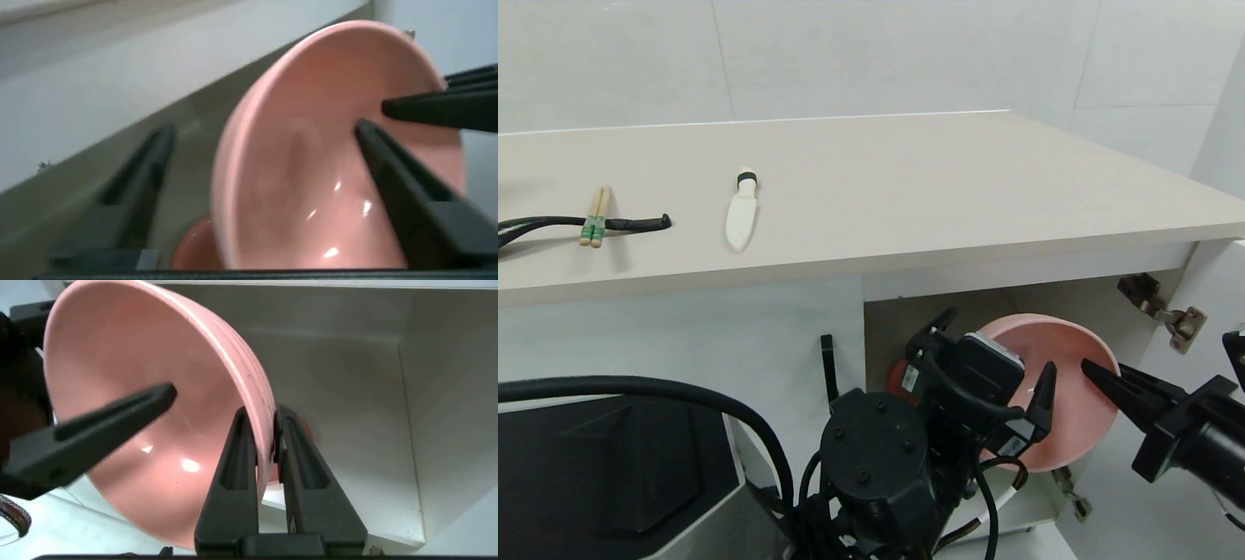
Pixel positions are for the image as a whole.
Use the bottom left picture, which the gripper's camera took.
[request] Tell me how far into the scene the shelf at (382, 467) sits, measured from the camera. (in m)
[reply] 0.383
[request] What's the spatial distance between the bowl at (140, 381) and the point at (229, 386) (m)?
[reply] 0.062
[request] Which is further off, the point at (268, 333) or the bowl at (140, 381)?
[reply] point at (268, 333)
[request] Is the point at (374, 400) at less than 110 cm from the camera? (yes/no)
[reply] yes
